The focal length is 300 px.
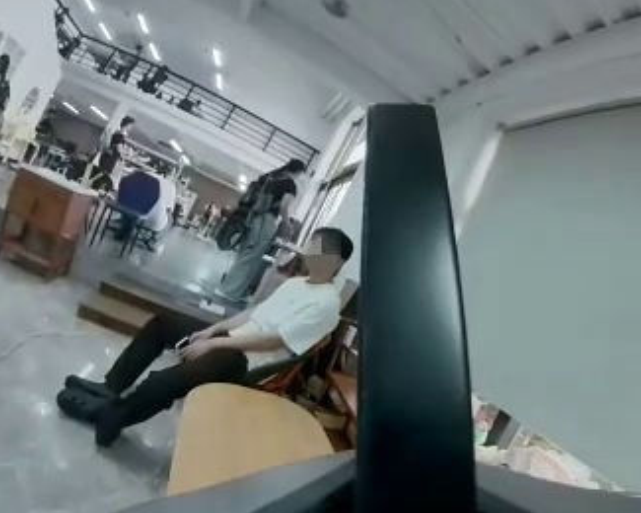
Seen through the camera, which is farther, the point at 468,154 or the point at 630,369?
the point at 468,154

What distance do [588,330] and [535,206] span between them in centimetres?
87.5

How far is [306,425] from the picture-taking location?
3.406ft

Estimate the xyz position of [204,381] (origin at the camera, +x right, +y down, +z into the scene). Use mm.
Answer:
(-477, 479, 1121)

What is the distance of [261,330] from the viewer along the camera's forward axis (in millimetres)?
1357

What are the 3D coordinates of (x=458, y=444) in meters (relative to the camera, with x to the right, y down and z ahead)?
(0.032, 0.046, 0.058)

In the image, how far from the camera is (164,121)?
666.6cm

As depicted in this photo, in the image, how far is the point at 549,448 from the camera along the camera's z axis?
0.862 meters

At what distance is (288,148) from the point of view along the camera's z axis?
7.761 metres

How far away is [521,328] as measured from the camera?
1.272 m

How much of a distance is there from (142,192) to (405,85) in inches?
112.48

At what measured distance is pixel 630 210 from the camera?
3.208ft

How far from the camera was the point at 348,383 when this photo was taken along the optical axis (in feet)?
5.510

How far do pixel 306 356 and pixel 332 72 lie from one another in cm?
268.9

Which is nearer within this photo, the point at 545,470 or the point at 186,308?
the point at 545,470

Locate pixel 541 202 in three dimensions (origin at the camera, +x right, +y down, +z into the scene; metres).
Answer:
(1.303, -0.374, 1.502)

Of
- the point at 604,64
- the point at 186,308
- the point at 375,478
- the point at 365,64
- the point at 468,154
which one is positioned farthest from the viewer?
the point at 365,64

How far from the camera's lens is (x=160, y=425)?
132.7 cm

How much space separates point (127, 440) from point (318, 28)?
3.391m

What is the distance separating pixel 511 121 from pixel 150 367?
308.4cm

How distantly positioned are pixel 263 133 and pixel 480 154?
21.110ft

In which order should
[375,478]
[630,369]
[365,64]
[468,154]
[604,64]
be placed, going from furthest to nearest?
[365,64]
[468,154]
[604,64]
[630,369]
[375,478]

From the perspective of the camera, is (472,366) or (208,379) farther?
(472,366)
